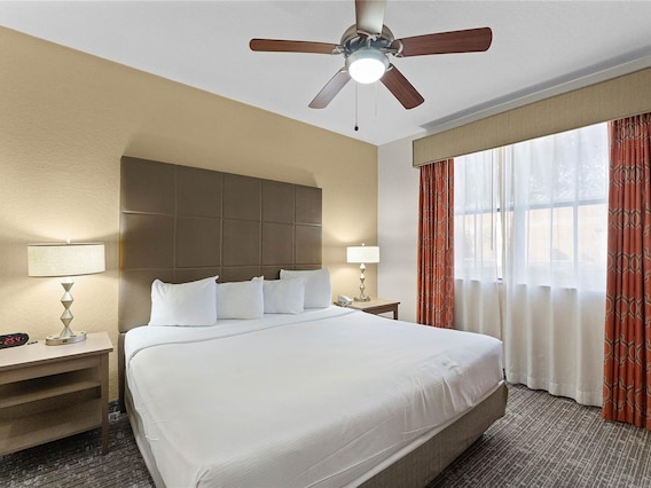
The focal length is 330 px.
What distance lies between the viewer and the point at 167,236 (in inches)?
114

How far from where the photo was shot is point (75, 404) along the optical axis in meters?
2.41

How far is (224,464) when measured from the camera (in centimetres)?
104

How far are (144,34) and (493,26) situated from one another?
242cm

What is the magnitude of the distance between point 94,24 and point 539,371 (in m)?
4.55

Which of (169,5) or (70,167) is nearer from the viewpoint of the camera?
(169,5)

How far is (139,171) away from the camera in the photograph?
2779 mm

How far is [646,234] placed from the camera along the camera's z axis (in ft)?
7.56

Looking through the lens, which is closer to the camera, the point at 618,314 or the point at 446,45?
the point at 446,45

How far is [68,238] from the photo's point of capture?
2.56m

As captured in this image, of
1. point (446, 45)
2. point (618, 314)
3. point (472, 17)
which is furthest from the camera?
point (618, 314)

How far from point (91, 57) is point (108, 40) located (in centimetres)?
31

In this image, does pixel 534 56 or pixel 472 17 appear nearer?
pixel 472 17

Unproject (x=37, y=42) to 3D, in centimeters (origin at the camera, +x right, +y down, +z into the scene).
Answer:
(-207, -145, 248)

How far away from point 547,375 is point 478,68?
2.81 m

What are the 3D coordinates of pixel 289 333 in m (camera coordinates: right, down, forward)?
(-0.26, 0.66, 2.43)

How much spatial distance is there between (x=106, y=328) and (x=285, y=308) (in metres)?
1.43

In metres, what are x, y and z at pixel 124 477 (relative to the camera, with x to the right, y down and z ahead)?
(-1.14, 1.33, 1.93)

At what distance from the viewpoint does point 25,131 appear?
8.01ft

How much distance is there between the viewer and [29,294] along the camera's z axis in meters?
2.44

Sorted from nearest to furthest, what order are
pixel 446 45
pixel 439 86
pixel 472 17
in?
pixel 446 45 → pixel 472 17 → pixel 439 86

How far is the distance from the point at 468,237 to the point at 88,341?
11.8 ft

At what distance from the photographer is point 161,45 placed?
250 centimetres
